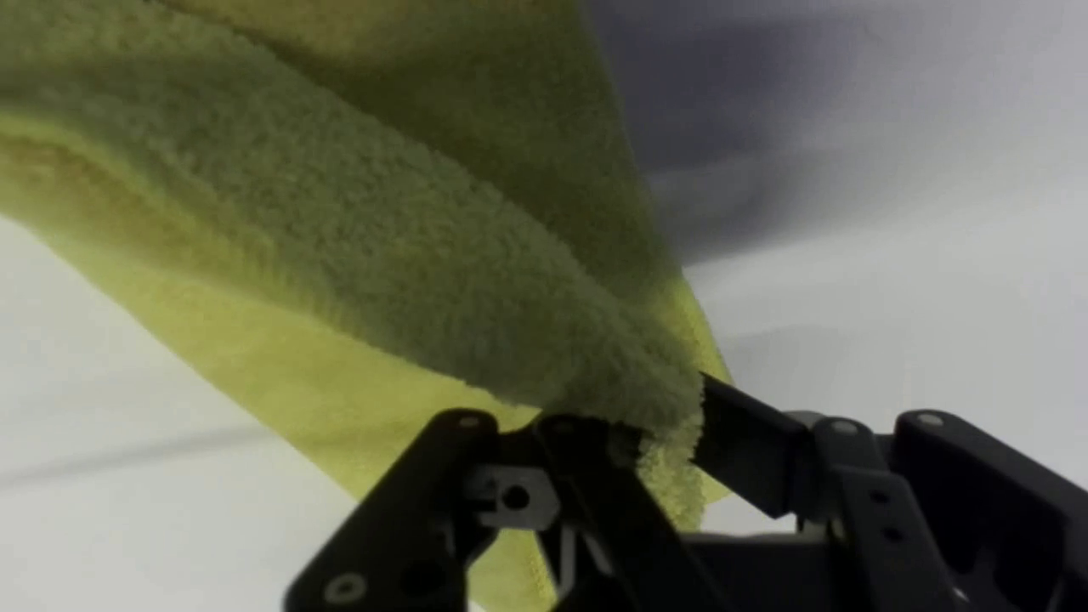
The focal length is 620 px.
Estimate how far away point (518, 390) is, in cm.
13.2
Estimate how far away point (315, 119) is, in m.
0.134
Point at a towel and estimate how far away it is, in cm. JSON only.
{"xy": [470, 270], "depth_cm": 13.2}
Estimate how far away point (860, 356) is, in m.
0.213
